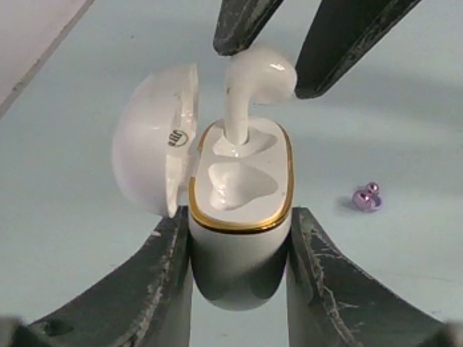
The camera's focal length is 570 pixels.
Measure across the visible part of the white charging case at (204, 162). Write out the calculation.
True size ≈ 5.4 cm
Edges: (141, 82), (284, 264)
Size in pixels = √((284 - 141)² + (264 - 82)²) = 231 px
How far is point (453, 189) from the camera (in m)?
0.529
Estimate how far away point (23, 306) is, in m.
0.509
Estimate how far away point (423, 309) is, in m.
0.456
